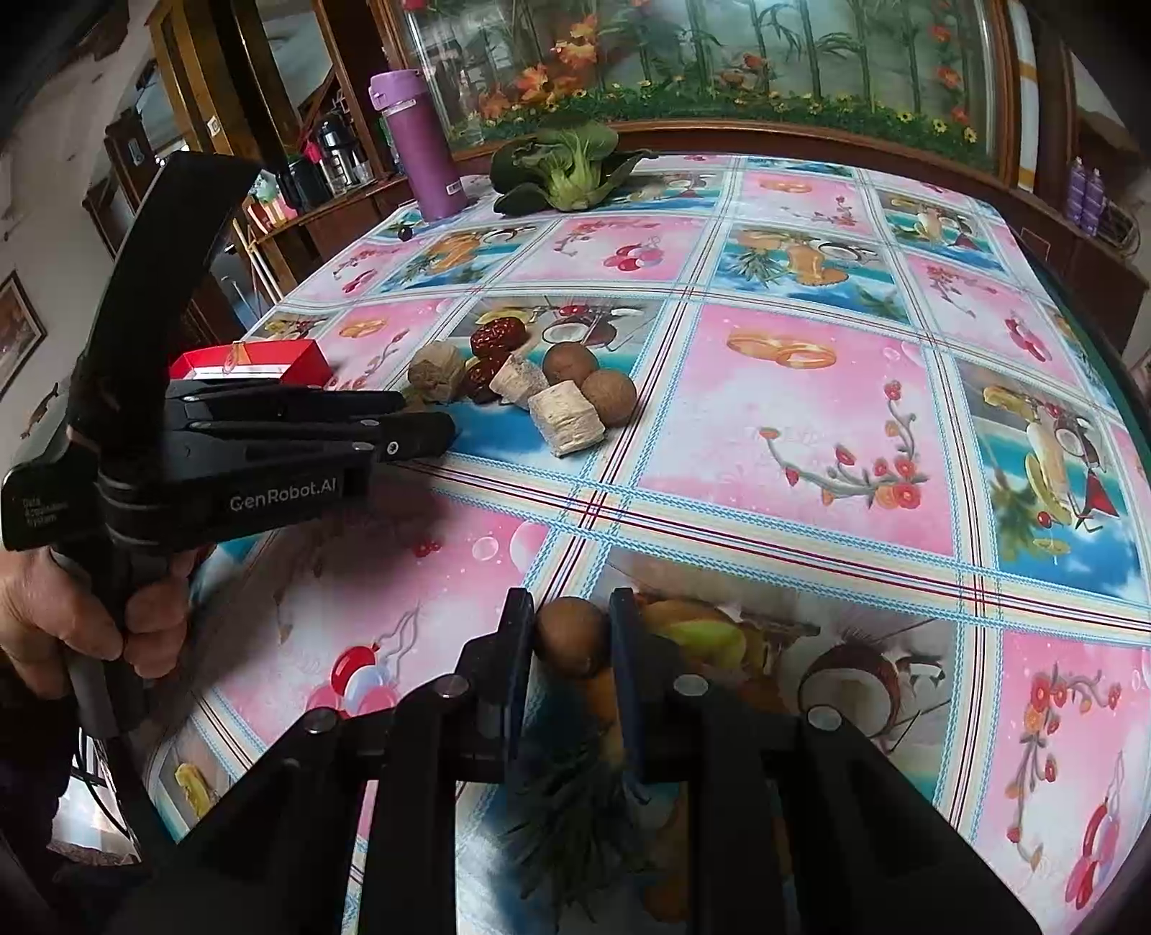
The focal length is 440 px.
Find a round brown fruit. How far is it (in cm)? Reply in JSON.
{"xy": [569, 624], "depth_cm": 11.1}
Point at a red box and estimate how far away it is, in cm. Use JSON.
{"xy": [306, 368], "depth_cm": 24.3}
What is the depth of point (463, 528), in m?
0.163
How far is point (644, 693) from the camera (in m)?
0.079
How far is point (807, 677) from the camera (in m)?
0.105
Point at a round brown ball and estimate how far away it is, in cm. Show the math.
Position in the image: (609, 390)
Endpoints: (596, 371), (628, 418)
Span in pixels = sqrt((628 - 596)^2 + (418 - 371)^2) = 57 px
Real span ≈ 2.2 cm
Depth = focal length * real span / span in pixels = 440 * 2.2 / 57 = 17.0 cm
